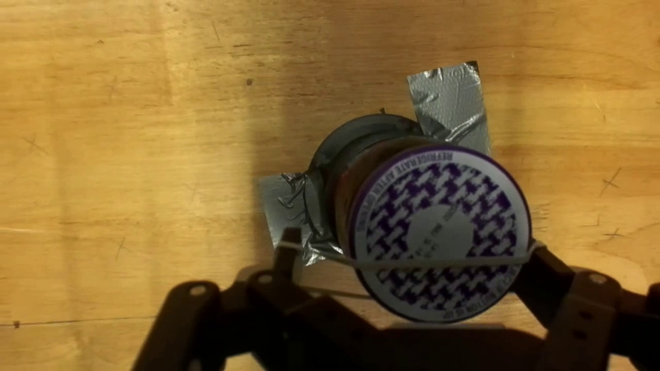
Prompt: distance from camera to the point at (x=115, y=308)?
Response: 274 mm.

Prompt: distance from camera to the point at (x=441, y=168)?
Response: 132 mm.

Prompt: distance from camera to the point at (x=293, y=126)?
Response: 262 mm.

